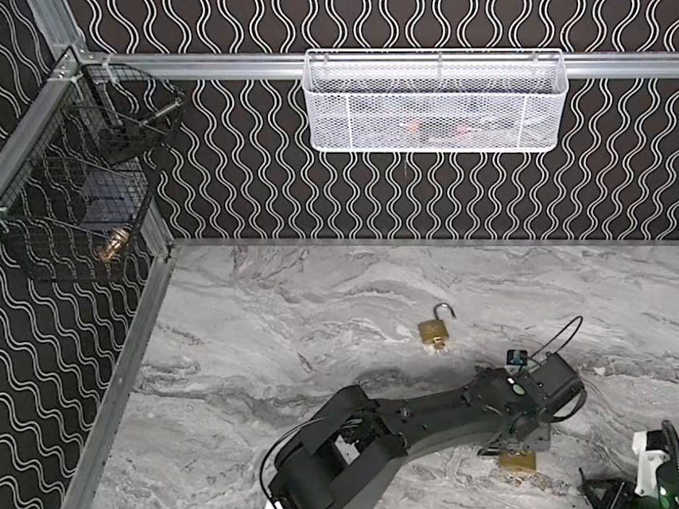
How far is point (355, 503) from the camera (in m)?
0.528
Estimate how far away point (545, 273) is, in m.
1.184
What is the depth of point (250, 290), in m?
1.153
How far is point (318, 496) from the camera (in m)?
0.544
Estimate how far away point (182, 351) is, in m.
1.065
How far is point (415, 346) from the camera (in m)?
1.072
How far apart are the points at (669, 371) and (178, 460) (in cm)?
83.3
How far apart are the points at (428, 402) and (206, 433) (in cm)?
51.0
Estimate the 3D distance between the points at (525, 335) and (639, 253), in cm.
32.8
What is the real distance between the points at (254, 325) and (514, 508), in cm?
56.5
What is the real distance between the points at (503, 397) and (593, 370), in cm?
41.7
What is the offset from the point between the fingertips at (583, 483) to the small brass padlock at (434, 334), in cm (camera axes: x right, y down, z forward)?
-21.0, -20.7, 20.6
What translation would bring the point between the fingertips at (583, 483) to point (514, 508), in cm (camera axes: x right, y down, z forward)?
-9.7, 4.4, 2.4
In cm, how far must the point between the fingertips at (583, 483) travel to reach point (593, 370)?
24.1
